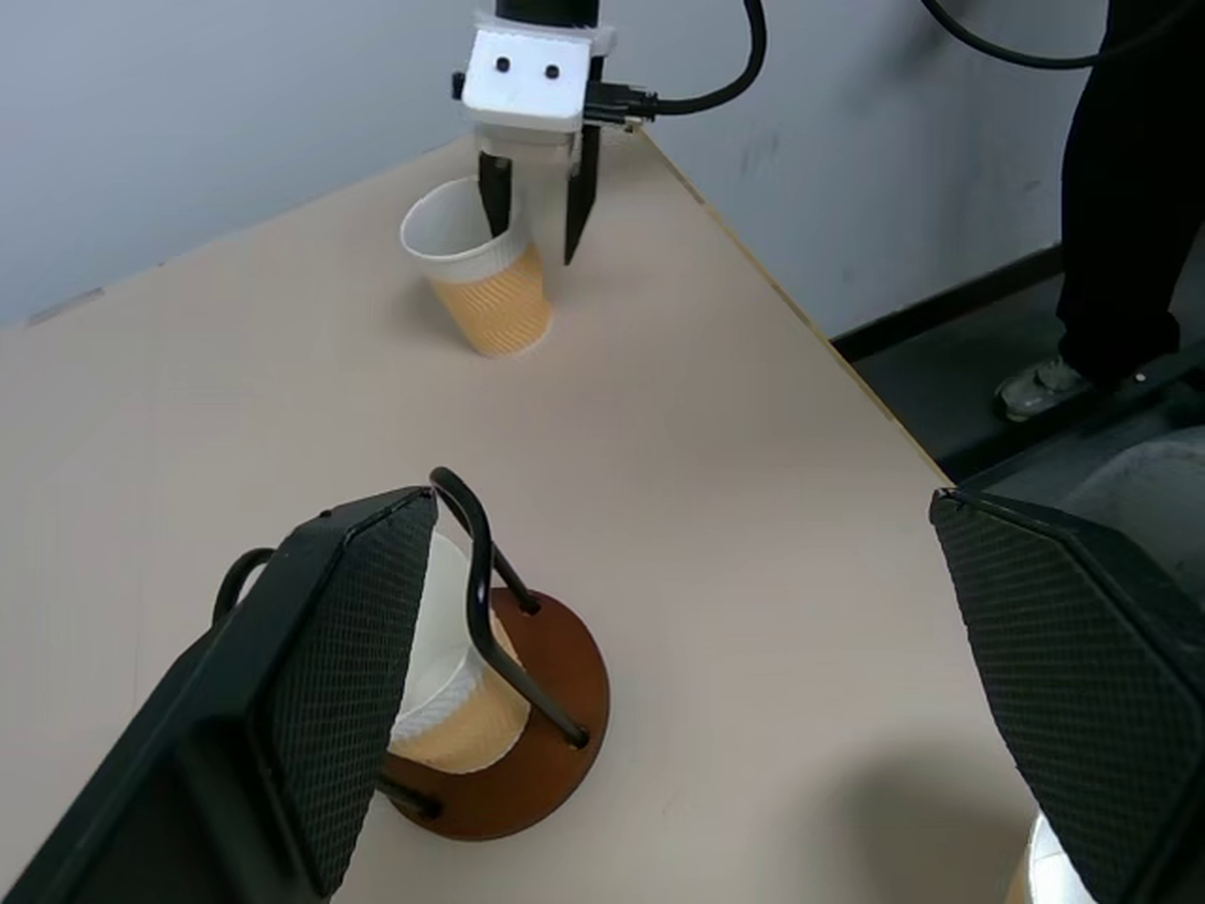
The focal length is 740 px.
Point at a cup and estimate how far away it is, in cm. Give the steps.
Pixel: (486, 281)
Edges: (436, 188), (539, 339)
Size in pixels = sqrt((539 - 436)^2 + (339 - 188)^2) = 183 px
Real size ≈ 10.1 cm
Distance from the camera = focal length * real size / size in pixels = 740 * 10.1 / 183 = 40.8 cm
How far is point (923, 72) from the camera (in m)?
0.881
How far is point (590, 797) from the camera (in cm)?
28.8
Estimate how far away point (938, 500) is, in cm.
10.2
